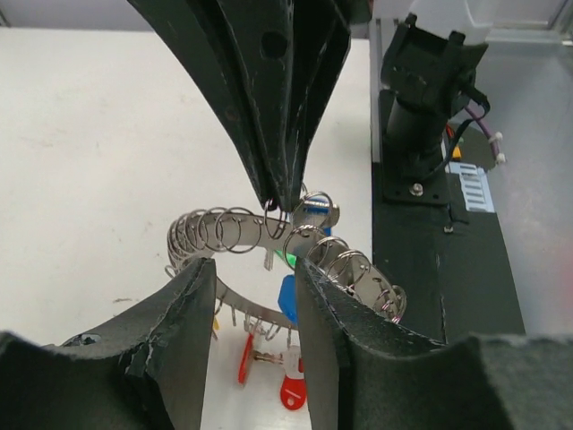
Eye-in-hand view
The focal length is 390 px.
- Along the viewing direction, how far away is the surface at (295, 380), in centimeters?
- ~31.5 cm
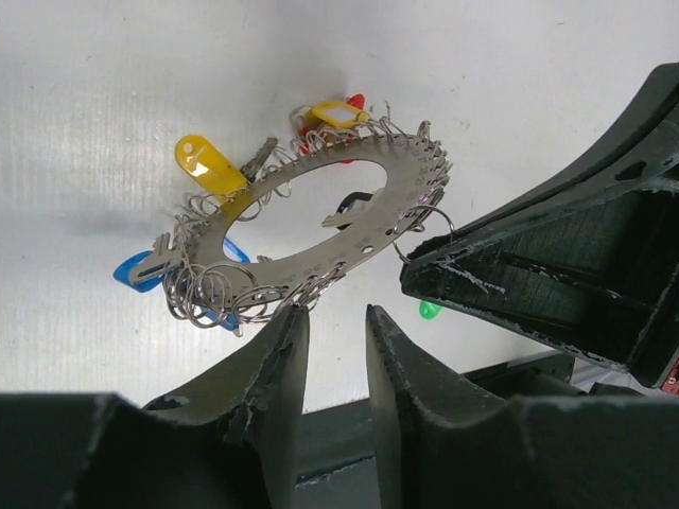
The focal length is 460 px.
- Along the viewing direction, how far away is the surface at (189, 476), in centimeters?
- ~5.0 cm
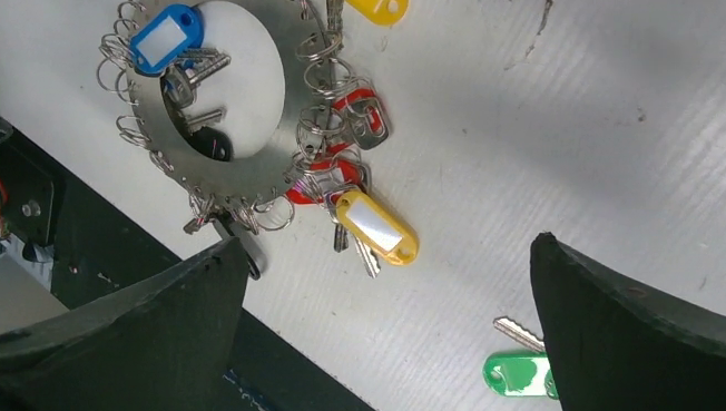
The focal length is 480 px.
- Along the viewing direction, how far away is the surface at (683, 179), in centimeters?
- ~18.0 cm
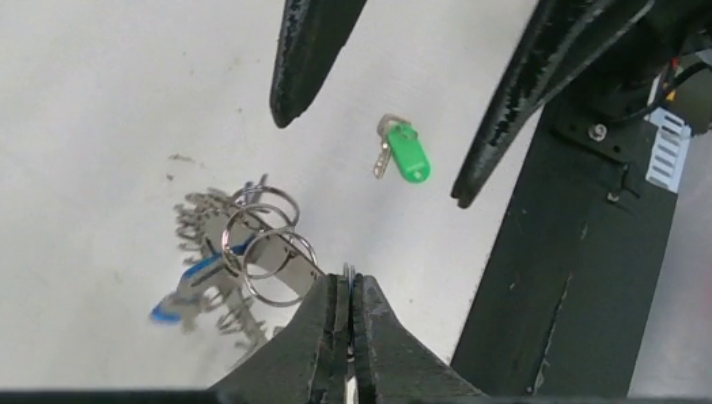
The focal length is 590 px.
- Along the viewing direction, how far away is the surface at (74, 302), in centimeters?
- ~38.3 cm
